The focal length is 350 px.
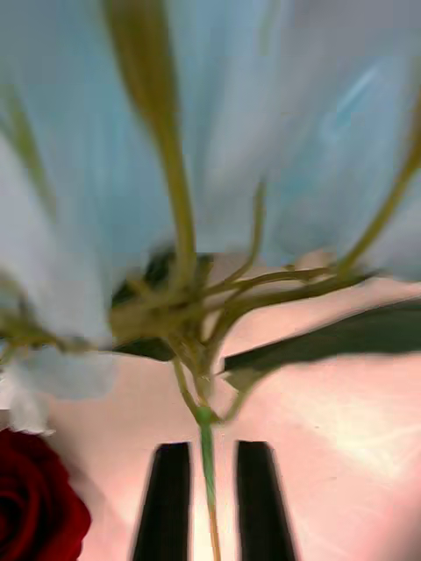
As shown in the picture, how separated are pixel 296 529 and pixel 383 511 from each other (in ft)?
0.127

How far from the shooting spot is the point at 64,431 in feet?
0.575

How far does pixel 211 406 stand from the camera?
0.144 m

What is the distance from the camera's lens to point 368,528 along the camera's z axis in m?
0.140

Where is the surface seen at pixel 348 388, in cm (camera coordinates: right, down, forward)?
(5.2, 3.9, 12.6)

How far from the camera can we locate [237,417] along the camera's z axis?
0.471ft

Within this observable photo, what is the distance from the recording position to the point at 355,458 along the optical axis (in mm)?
133

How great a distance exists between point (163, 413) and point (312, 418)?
6.4 cm

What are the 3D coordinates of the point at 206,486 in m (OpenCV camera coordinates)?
(0.000, 0.095, 0.158)

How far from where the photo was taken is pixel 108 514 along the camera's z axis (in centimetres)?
18.4

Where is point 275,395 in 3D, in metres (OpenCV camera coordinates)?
(0.027, 0.045, 0.135)

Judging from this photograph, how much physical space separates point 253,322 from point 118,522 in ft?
0.471

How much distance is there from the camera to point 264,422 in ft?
0.460

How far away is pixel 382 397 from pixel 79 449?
0.146 meters

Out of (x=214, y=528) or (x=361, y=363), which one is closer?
(x=361, y=363)

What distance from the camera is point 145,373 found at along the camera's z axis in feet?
0.491

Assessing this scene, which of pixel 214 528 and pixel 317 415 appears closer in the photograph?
pixel 317 415

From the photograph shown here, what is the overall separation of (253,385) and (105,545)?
142mm

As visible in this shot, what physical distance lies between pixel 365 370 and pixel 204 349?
0.192ft

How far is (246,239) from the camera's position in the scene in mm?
114
